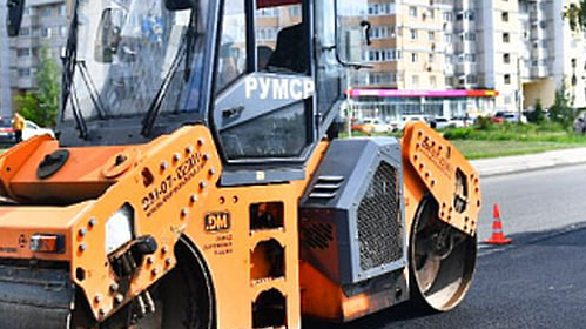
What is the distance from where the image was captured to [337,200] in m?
5.99

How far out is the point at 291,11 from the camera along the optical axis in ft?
20.6

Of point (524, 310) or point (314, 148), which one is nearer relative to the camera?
point (314, 148)

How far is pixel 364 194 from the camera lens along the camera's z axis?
6193mm

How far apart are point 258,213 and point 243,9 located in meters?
1.22

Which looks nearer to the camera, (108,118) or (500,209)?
(108,118)

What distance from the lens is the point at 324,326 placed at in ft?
23.2

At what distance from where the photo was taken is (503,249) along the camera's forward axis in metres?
10.8

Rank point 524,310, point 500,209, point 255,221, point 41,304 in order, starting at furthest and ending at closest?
point 500,209 → point 524,310 → point 255,221 → point 41,304

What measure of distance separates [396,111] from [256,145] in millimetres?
71920

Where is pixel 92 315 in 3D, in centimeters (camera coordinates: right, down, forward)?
(-99, 74, 487)

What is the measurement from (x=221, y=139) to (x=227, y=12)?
0.77m

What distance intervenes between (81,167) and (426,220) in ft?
9.87

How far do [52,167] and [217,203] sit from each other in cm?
95

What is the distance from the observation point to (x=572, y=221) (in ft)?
43.8

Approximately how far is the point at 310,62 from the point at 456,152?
72.9 inches

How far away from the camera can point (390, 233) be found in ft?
21.7

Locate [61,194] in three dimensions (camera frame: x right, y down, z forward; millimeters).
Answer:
(-1242, 158, 5301)

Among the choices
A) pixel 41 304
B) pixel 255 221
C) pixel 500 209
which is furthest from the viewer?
pixel 500 209

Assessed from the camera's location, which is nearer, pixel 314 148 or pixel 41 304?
pixel 41 304

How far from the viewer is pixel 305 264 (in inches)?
241

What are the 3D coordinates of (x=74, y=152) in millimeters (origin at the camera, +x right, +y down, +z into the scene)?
(-1218, -73, 5489)

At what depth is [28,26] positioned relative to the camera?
6.11 m
